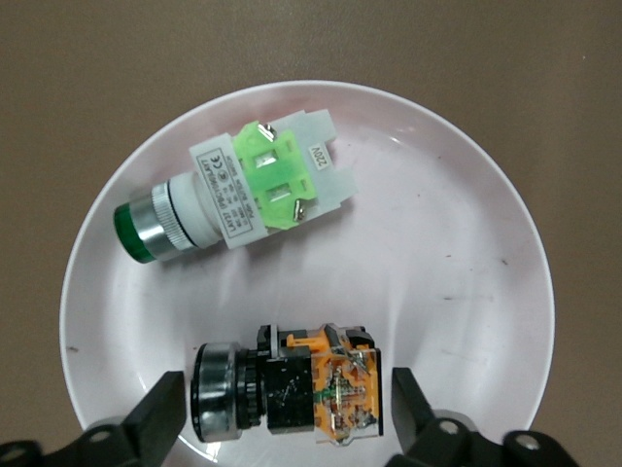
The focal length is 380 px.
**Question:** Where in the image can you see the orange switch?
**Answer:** 292,389

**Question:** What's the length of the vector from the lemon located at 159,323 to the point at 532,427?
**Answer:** The camera can't see the lemon from here.

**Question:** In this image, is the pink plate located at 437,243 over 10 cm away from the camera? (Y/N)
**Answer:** Y

